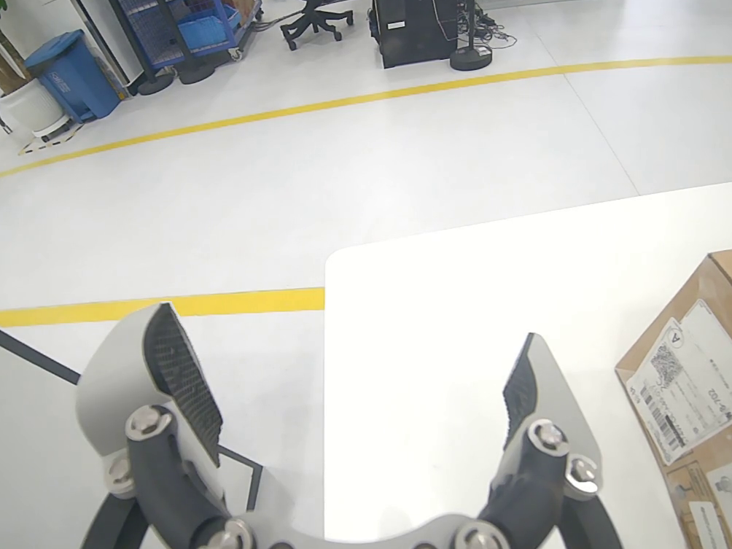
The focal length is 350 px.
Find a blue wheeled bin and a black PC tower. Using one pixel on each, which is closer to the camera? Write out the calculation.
Blue wheeled bin: at (62, 65), depth: about 224.5 cm
Black PC tower: at (412, 17), depth: about 198.9 cm
Compare the depths: 198.9 < 224.5
Answer: black PC tower
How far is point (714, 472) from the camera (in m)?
0.223
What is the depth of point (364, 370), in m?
0.391
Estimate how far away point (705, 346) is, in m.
0.221
